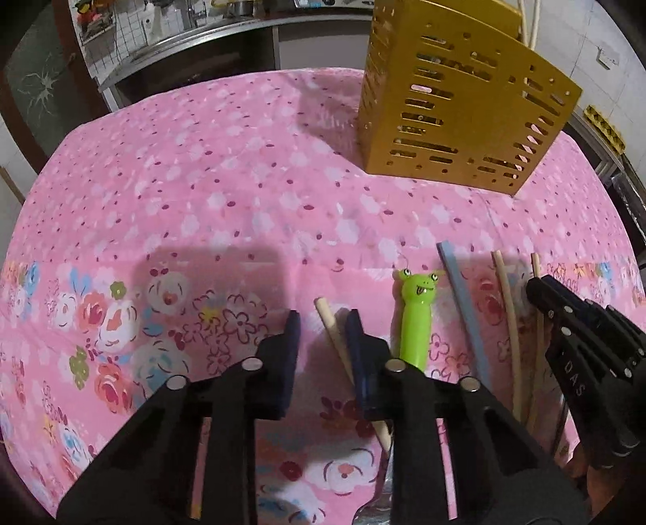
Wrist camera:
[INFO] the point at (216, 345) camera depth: 4.6 inches
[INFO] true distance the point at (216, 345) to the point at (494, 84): 8.6 inches
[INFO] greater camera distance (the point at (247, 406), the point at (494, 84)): the point at (494, 84)
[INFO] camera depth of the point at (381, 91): 4.8 inches
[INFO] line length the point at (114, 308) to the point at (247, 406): 5.1 inches
